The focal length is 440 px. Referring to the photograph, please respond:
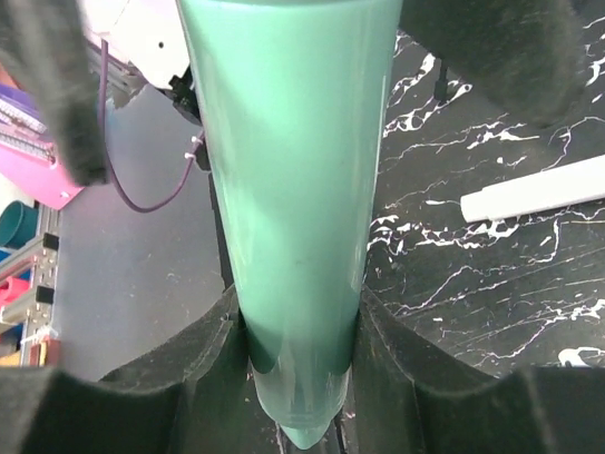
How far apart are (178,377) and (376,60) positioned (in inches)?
2.40

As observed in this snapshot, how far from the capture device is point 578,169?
350 mm

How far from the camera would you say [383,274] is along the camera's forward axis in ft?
1.45

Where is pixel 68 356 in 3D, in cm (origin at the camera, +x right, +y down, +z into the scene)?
(-36.8, 20.4, 68.1)

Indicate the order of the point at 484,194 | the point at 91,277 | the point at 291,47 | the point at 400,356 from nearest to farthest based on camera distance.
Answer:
the point at 291,47, the point at 400,356, the point at 484,194, the point at 91,277

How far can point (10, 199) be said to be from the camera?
239.8 cm

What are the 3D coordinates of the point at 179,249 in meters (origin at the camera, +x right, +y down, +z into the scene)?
(-0.174, 0.033, 0.624)

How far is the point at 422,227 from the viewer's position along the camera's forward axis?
1.430 feet

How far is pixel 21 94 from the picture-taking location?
84.0 cm

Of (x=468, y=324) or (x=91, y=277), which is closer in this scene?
(x=468, y=324)

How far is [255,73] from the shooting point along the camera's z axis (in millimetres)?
66

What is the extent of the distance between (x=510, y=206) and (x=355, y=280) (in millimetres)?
319

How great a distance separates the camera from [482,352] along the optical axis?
0.37m

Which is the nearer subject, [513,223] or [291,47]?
[291,47]

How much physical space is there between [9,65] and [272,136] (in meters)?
0.05

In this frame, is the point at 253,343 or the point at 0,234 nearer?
the point at 253,343

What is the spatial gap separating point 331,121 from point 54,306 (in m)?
0.82

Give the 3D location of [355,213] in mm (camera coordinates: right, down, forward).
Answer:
(11, -3, 90)

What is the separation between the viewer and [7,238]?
222.3cm

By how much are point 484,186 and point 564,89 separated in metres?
0.35

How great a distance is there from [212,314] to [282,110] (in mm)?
62

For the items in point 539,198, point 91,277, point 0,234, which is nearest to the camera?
point 539,198

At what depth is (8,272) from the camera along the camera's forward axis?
0.84 metres
